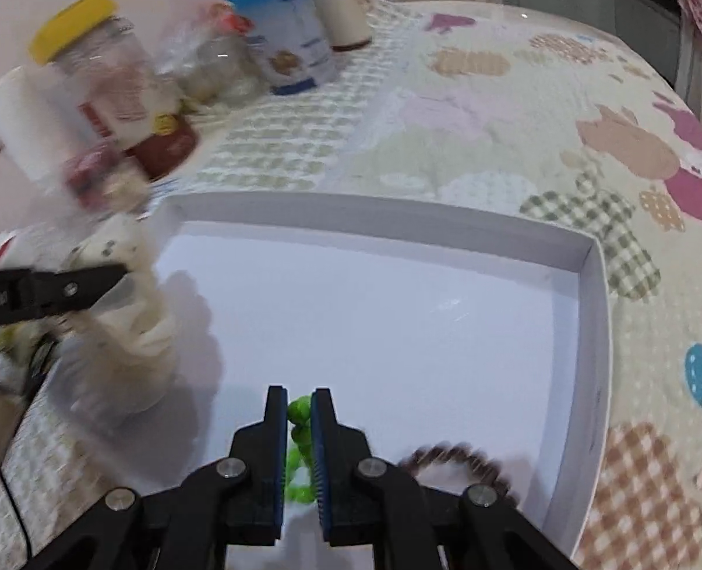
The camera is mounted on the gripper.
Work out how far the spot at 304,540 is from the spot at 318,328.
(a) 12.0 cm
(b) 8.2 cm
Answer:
a
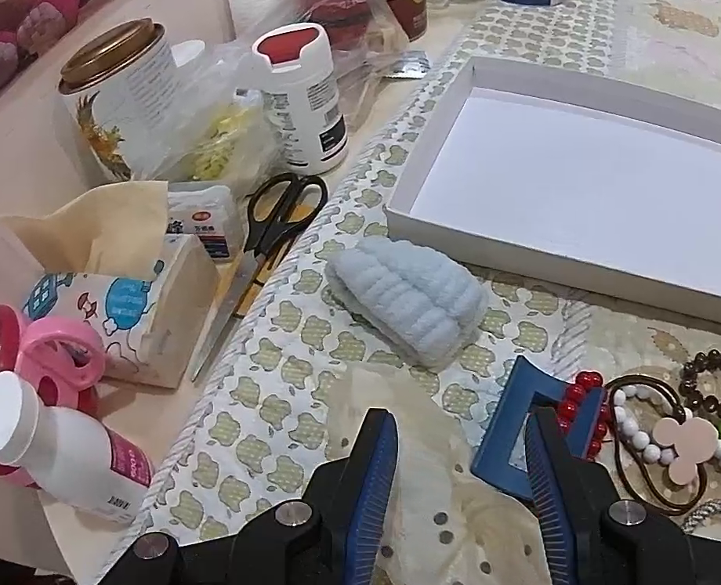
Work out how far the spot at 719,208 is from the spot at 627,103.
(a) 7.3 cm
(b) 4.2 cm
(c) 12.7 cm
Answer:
c
